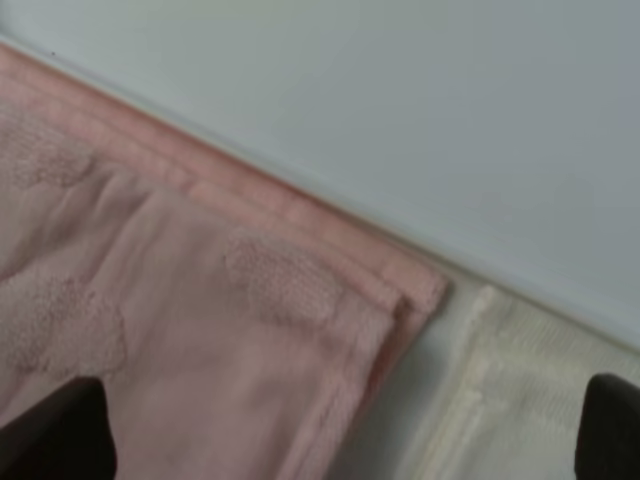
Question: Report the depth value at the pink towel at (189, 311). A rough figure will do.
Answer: Looks like 19 centimeters.

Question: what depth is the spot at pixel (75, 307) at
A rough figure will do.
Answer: Estimated at 19 centimeters.

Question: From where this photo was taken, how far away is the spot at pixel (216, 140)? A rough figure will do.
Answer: Roughly 21 centimeters.

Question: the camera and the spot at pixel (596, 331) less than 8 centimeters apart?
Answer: nope

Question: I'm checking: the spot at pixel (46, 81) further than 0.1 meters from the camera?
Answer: yep

